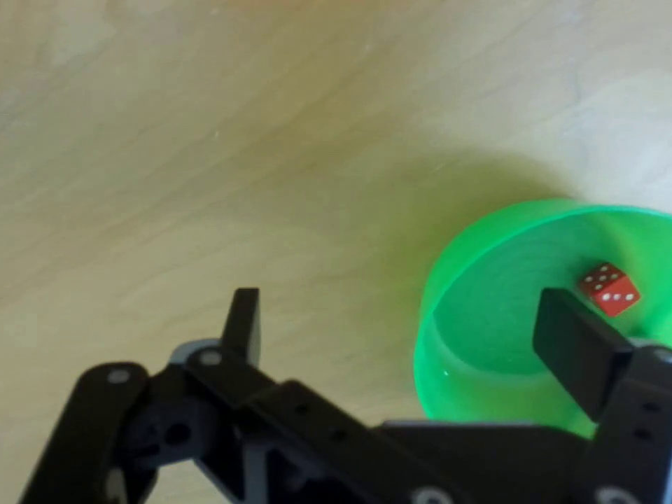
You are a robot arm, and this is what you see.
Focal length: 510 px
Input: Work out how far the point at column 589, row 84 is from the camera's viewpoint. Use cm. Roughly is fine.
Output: I'd say 20 cm.
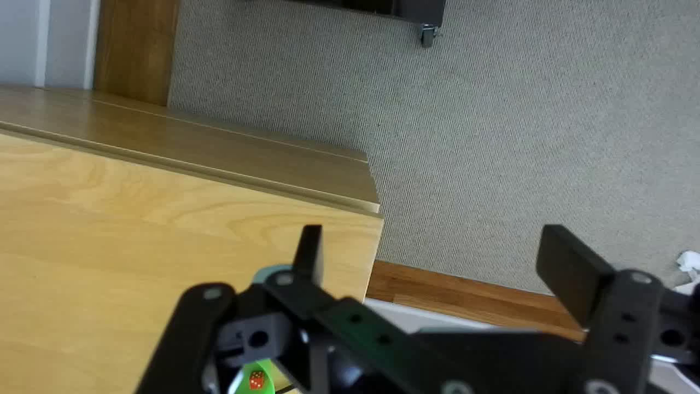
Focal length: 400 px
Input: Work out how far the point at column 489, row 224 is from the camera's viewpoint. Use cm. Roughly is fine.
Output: I'd say 127 cm.
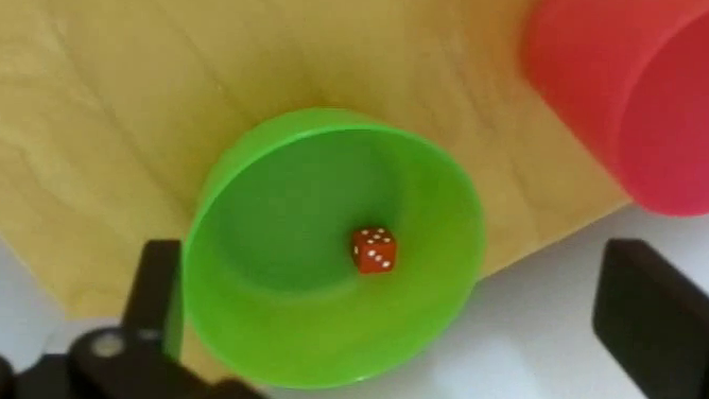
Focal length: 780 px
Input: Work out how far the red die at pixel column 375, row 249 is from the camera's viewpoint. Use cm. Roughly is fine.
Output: I'd say 34 cm.
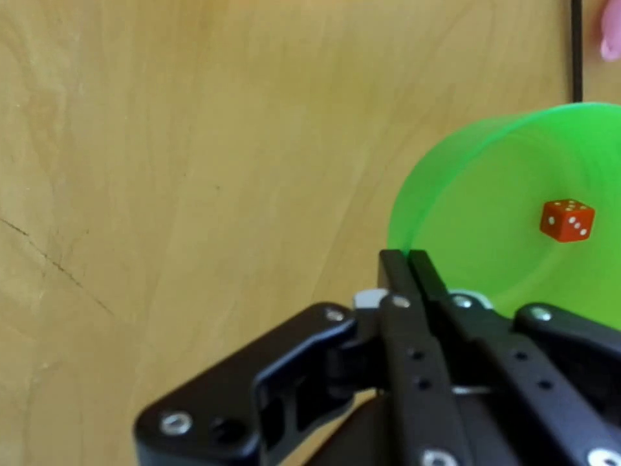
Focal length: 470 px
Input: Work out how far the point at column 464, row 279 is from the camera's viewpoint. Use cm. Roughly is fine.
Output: I'd say 23 cm.
